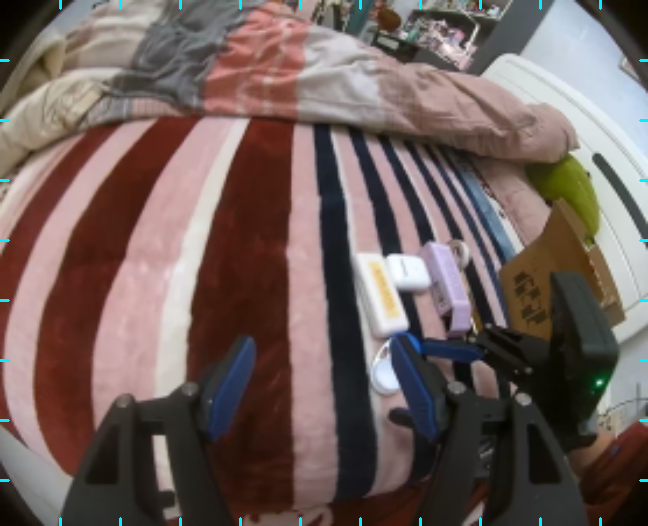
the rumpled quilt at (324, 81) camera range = 32 centimetres
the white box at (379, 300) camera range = 21 centimetres
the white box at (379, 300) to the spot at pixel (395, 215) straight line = 14 centimetres
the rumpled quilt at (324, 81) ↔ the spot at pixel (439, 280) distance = 36 centimetres
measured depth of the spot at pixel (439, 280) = 25 centimetres
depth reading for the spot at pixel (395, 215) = 31 centimetres
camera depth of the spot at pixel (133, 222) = 18 centimetres
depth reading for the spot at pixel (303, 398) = 16 centimetres
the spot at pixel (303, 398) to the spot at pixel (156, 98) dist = 44 centimetres
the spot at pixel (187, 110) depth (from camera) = 28 centimetres
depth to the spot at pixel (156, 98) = 25 centimetres
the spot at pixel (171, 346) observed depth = 14 centimetres
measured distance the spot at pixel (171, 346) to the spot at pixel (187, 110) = 35 centimetres
